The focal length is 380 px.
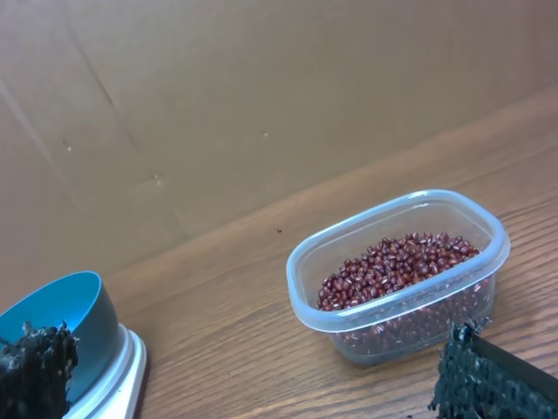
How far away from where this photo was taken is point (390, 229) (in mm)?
347

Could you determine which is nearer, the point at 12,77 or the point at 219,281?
the point at 219,281

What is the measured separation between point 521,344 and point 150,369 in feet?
1.109

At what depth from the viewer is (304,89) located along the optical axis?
0.572 metres

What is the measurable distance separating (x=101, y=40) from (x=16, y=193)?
288 mm

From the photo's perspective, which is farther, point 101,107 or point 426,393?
point 101,107

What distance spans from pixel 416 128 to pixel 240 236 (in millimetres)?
326

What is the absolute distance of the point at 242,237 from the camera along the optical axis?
1.874 ft

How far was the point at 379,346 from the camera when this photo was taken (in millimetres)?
276

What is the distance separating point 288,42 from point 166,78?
0.187 metres

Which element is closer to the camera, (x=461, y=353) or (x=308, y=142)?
(x=461, y=353)

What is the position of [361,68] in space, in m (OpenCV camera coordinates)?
(0.123, -0.210, 0.568)

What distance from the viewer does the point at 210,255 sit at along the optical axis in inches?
22.22

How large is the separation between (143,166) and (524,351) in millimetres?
536

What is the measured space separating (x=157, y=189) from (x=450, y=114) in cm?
48.3

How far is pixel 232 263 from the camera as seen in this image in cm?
51.8

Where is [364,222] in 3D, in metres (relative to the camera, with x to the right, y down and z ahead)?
(0.076, 0.012, 0.346)

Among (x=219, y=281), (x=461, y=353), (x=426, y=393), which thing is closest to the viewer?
(x=461, y=353)

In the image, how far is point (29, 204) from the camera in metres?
0.606

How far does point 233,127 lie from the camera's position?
58.6 cm

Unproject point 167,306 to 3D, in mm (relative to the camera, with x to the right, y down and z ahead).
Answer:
(-147, 127, 489)

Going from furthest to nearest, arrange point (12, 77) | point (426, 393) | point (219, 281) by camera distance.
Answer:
point (12, 77) → point (219, 281) → point (426, 393)

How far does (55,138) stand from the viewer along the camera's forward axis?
0.569 m
